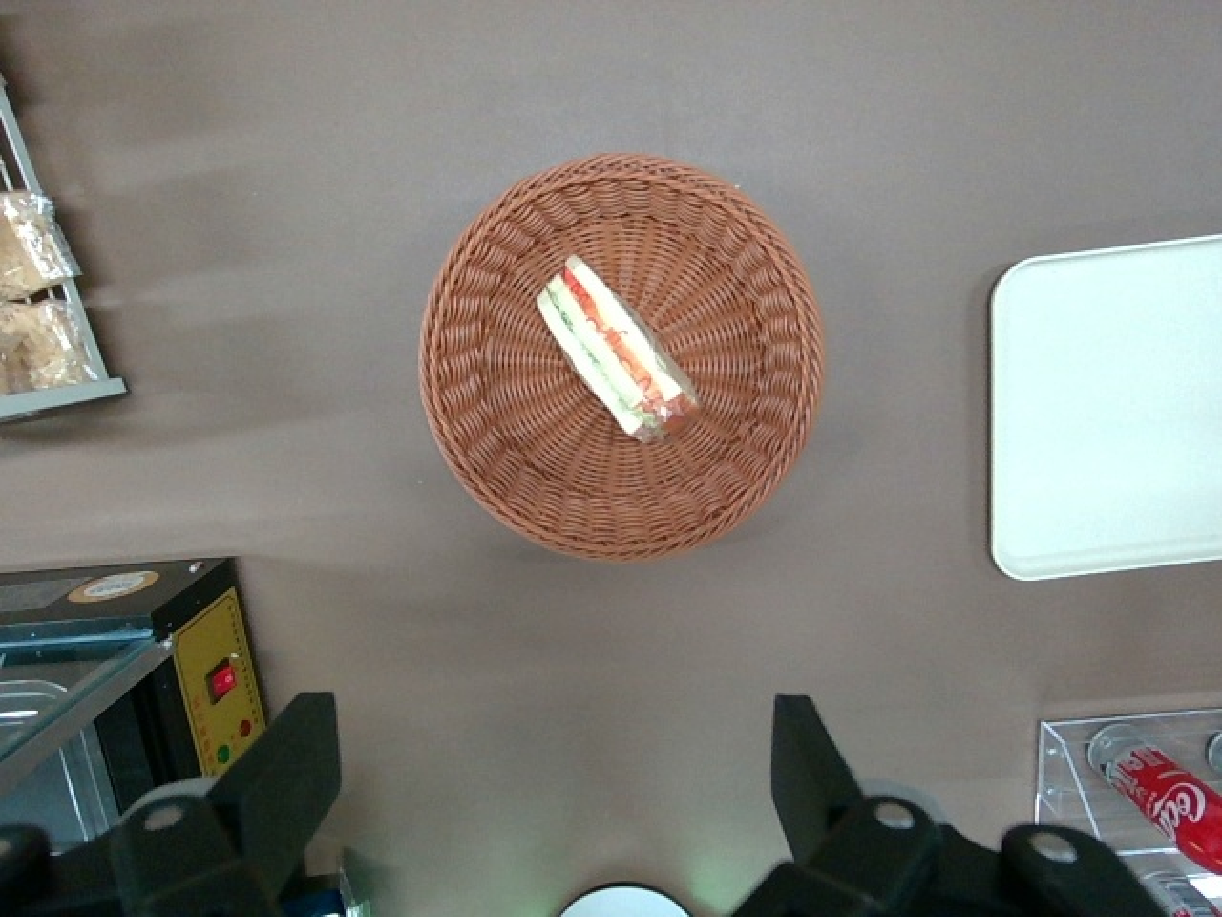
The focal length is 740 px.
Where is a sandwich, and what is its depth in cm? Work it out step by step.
Pixel: (615, 350)
Endpoints: (580, 376), (644, 324)
Span in pixels = sqrt((644 - 580)^2 + (376 - 324)^2) = 82 px
Physical span: about 5.5 cm
Distance from the camera = focal length * physical span / span in pixels = 740 * 5.5 / 82 = 49.6 cm
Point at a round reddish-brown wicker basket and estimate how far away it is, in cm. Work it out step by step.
Pixel: (480, 440)
Endpoints: (478, 501), (763, 216)
Span in pixels = sqrt((763 - 478)^2 + (501 - 216)^2) = 403 px
Physical span: about 29.1 cm
Distance from the camera = focal length * physical span / span in pixels = 740 * 29.1 / 403 = 53.4 cm
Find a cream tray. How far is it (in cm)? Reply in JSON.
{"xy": [1108, 411], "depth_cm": 59.4}
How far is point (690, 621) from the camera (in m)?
0.640
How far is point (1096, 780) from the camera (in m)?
0.670
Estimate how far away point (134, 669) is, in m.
0.488
